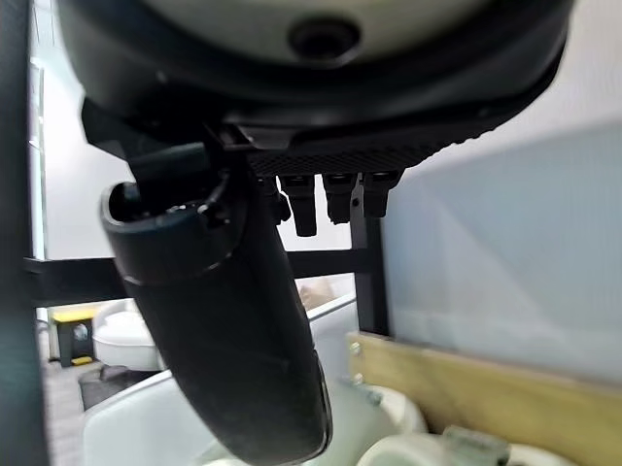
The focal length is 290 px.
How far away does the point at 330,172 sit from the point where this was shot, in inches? about 3.3 in
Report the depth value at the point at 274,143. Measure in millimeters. about 60 mm
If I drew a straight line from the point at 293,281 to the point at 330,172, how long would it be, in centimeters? about 3.3 cm
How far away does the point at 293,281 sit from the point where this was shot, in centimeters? about 7.4 cm
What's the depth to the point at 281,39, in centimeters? about 4.3 cm
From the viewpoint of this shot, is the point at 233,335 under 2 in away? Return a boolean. false
